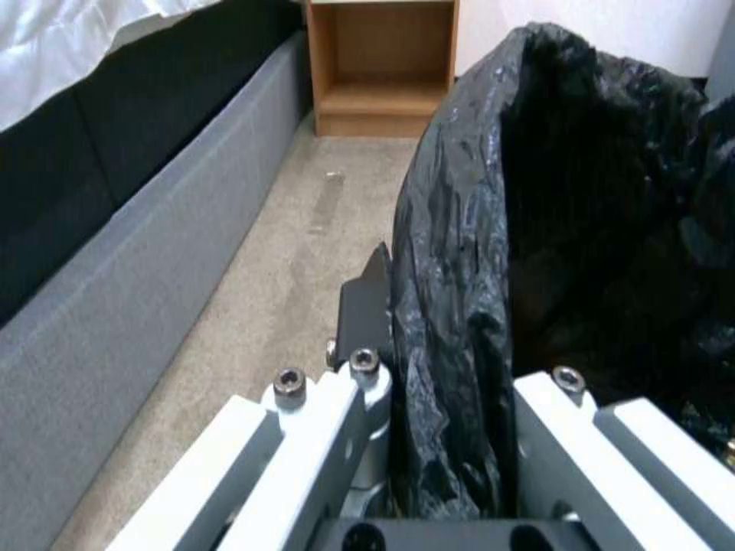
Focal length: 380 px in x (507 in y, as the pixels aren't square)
Along the camera's viewing axis, the black bag at 596,199 is 0.182 meters out.
Along the camera's viewing axis, the spot at pixel 553,410 is 0.083 meters out.
Along the camera's viewing axis, the spot at pixel 411,246 is 0.110 meters out.
Along the camera's viewing axis, the spot at pixel 68,337 is 0.399 meters out.
